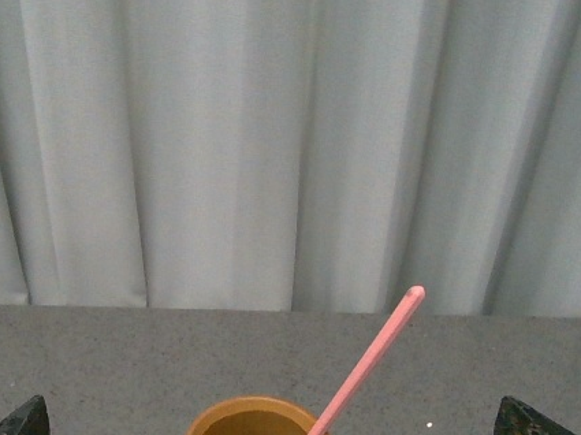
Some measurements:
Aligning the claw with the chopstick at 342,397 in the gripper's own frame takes 5.5cm to the right and 11.6cm down.
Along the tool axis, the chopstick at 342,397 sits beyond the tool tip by 13.6cm.
